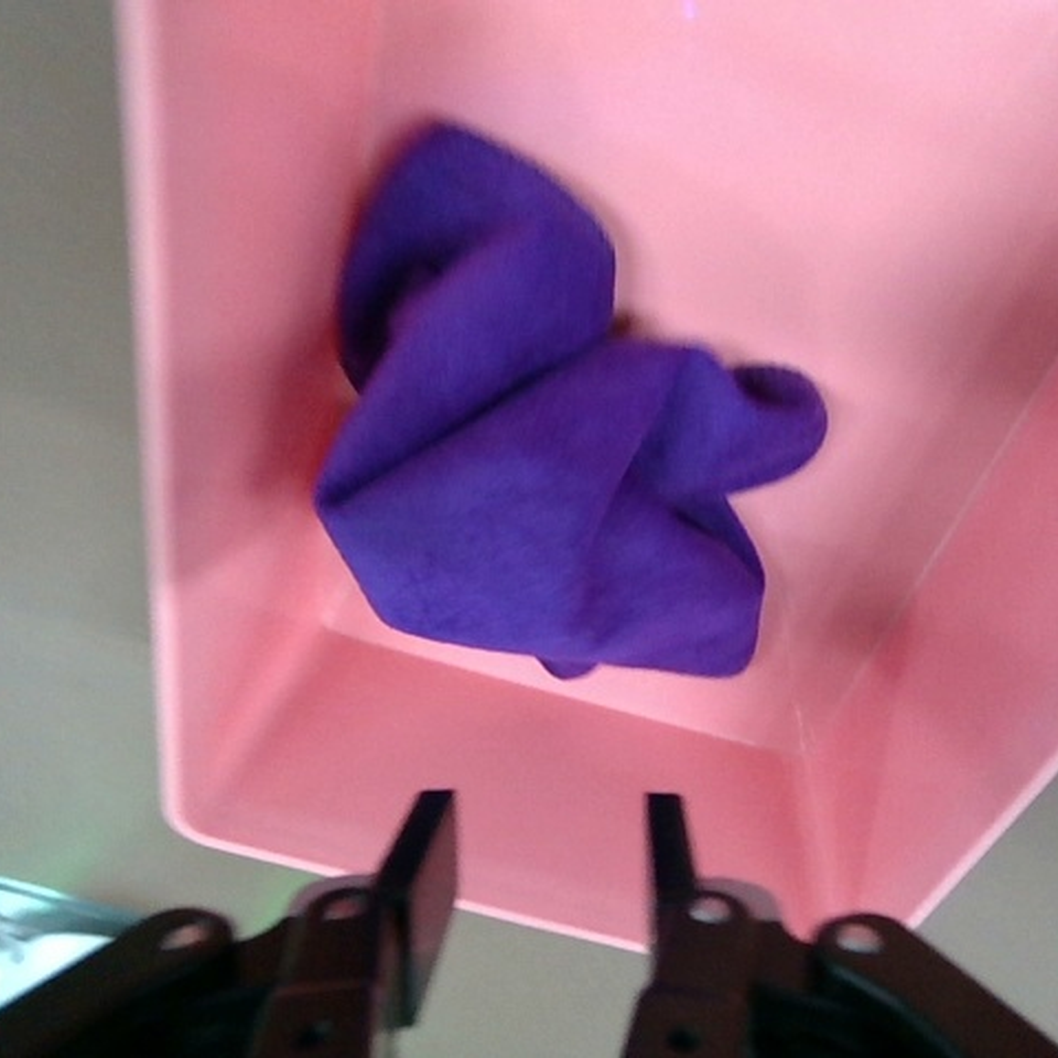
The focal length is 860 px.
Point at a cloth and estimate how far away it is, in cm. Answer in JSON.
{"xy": [534, 468], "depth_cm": 23.7}
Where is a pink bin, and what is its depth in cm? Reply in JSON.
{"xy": [1015, 221], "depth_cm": 24.1}
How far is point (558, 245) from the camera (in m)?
0.228
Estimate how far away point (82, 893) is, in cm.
50.1
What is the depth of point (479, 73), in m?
0.232
